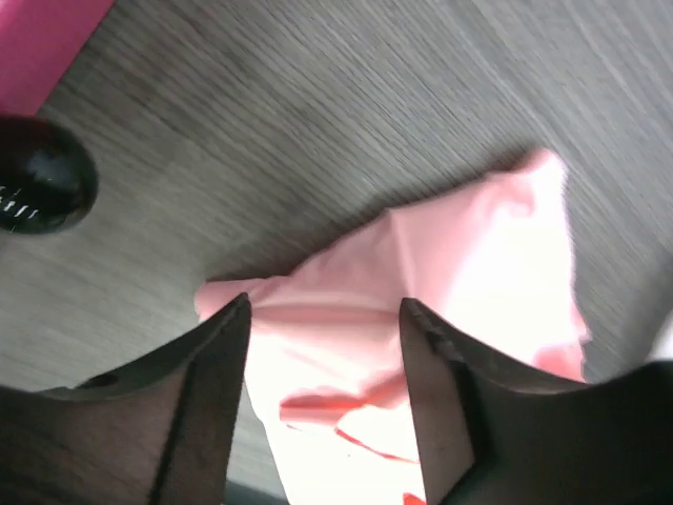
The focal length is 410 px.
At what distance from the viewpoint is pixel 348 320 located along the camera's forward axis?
0.159m

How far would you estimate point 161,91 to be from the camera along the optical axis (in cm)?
13.5

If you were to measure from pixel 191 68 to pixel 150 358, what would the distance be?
0.313ft

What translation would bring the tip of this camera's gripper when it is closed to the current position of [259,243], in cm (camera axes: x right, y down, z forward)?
(-2.8, -2.3, 1.5)

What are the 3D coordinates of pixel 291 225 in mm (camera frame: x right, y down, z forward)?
(-18, -12, 165)

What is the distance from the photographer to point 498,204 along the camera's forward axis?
0.559 ft

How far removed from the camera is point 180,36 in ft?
0.428

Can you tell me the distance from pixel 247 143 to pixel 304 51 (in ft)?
0.122

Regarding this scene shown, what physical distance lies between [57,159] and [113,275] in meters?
0.064

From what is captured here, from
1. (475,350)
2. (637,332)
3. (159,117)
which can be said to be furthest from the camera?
(637,332)

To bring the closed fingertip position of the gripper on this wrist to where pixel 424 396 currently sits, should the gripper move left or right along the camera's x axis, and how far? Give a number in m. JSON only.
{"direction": "right", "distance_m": 0.024}

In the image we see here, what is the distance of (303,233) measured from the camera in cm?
16.7

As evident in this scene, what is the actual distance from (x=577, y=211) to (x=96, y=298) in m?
0.215

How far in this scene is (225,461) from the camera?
0.330 feet

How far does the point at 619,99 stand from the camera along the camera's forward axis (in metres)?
0.179

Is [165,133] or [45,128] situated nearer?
[45,128]

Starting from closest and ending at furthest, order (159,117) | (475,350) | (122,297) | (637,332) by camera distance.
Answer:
(475,350)
(159,117)
(122,297)
(637,332)

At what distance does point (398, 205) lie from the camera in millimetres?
173

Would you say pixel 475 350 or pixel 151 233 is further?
pixel 151 233

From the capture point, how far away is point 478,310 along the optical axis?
0.176 m

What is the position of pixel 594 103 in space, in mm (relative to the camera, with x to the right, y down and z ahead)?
(111, -65, 177)

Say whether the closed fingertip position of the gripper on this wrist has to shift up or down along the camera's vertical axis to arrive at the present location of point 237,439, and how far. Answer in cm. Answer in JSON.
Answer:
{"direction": "down", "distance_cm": 3.2}

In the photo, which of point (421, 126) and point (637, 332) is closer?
point (421, 126)

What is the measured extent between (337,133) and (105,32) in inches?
3.16

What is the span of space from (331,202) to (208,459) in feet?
0.343

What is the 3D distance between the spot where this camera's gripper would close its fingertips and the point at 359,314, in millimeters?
16

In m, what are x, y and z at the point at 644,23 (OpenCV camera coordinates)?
(0.126, -0.095, 0.168)
